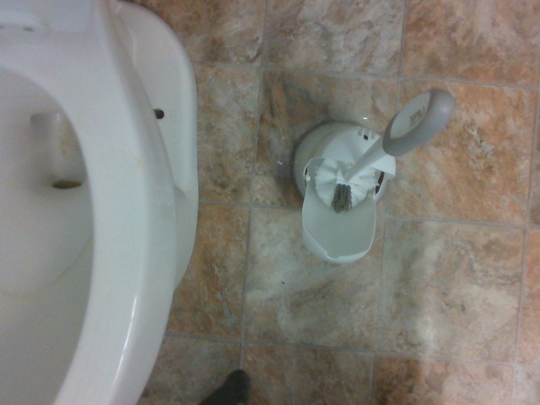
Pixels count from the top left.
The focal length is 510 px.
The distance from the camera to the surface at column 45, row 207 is 601 millimeters.
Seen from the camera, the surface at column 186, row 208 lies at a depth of 727 millimeters.
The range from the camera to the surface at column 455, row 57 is 744 millimeters.
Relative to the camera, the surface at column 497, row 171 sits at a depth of 743 millimeters.
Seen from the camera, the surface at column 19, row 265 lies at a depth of 565 millimeters.
